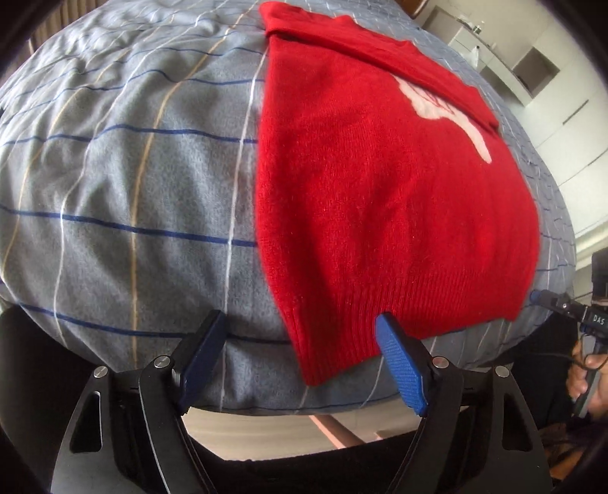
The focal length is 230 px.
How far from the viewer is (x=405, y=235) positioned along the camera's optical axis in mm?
121

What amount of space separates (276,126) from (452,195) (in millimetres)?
126

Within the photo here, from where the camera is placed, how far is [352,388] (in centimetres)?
13.2

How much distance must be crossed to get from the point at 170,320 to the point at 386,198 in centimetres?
12.7

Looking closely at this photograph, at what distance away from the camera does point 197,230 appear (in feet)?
0.317

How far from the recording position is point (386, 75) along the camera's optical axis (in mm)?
164

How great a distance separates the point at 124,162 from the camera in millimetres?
85

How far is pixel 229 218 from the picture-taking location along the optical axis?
0.101 m

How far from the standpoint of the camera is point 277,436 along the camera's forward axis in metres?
0.660

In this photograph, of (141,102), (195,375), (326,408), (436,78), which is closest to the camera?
(195,375)

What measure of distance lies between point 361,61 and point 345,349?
24.2cm

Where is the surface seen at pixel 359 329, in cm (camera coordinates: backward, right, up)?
(-11.8, 3.1, -4.1)

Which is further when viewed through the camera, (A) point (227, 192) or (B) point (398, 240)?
(B) point (398, 240)

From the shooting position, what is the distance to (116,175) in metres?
0.084

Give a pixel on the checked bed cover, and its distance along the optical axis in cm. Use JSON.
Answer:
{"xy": [133, 171], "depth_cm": 8.7}

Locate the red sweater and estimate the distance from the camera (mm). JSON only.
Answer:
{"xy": [380, 197], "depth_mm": 121}

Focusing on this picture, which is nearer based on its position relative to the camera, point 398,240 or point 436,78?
point 398,240

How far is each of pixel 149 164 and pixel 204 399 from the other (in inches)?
4.78

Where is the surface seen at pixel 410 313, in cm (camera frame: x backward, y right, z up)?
(-12.3, 6.4, -3.5)
